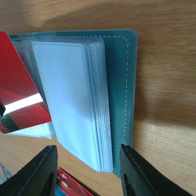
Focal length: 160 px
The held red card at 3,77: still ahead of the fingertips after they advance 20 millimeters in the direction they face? yes
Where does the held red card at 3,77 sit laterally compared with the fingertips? Looks like 6.7 centimeters to the left.
